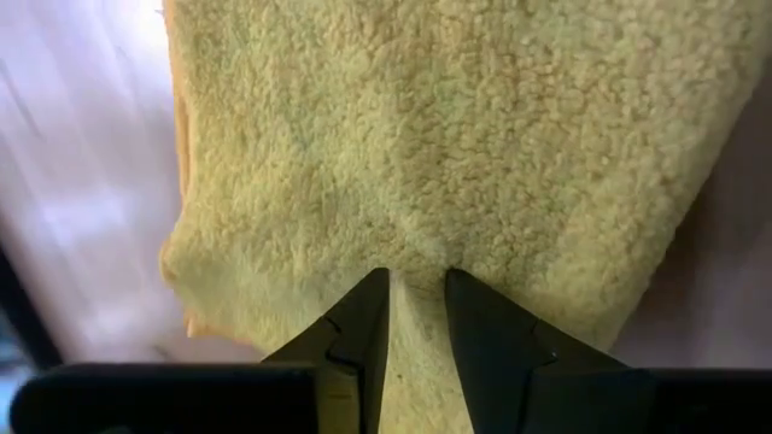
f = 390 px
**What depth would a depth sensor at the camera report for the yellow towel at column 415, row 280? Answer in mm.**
113

